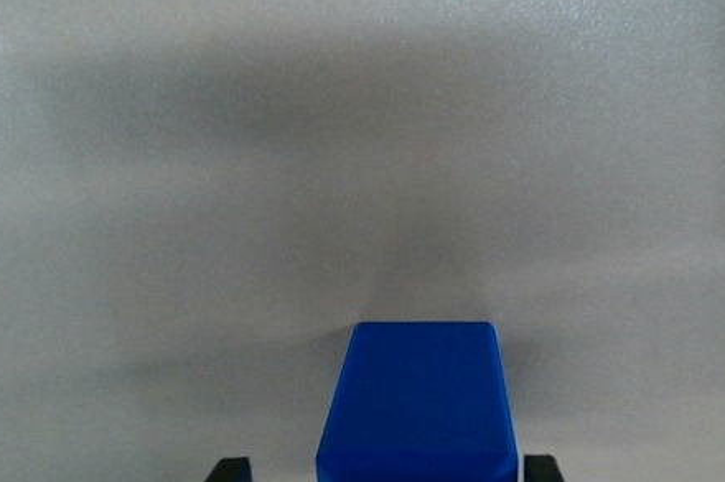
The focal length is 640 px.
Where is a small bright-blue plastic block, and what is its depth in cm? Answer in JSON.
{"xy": [416, 461], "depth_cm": 13.3}
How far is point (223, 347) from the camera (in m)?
0.202
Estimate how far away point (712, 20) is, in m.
0.172
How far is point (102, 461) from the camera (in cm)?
21.4
